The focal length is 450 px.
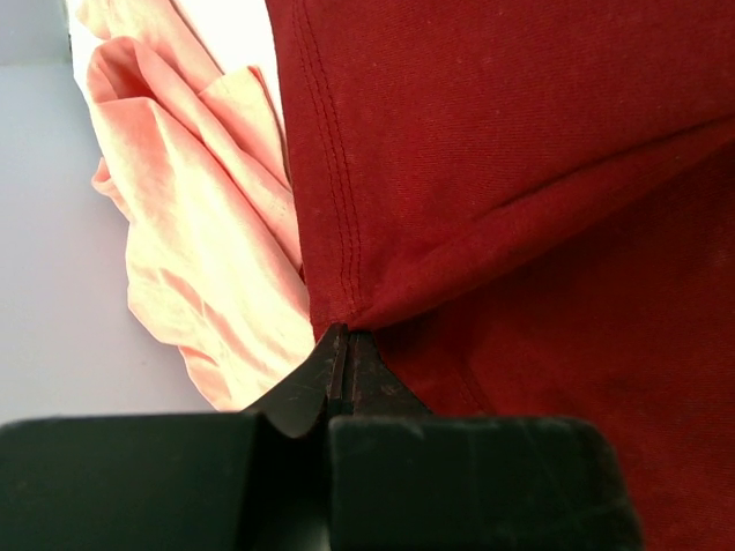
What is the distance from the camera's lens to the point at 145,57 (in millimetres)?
228

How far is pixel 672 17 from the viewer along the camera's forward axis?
0.090 metres

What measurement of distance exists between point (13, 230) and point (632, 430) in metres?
0.454

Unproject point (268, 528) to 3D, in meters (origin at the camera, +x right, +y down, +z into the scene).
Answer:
(-0.010, 0.026, 0.046)

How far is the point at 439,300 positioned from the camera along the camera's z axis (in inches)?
5.38

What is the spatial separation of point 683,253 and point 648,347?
1.05 inches

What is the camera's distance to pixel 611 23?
0.097 meters

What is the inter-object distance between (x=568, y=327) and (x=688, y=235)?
0.130 ft

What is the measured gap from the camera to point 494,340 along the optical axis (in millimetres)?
149

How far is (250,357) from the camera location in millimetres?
259

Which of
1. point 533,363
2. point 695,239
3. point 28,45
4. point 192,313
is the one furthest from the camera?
point 28,45

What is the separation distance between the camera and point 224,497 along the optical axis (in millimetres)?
32

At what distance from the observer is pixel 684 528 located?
122 millimetres

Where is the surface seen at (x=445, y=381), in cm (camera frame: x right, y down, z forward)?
(2.7, 3.7, 15.5)

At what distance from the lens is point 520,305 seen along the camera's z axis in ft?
0.458

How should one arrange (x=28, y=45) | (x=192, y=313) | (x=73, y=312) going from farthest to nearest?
(x=28, y=45), (x=73, y=312), (x=192, y=313)

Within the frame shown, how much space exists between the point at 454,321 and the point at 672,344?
0.062 m

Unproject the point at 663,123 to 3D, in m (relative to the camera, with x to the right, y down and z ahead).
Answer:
(0.065, -0.033, 0.098)

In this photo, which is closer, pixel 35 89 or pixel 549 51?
pixel 549 51

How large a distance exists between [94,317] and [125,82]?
0.766 feet

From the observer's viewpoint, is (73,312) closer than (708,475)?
No

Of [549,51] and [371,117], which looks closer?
[549,51]

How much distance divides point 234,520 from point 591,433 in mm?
27
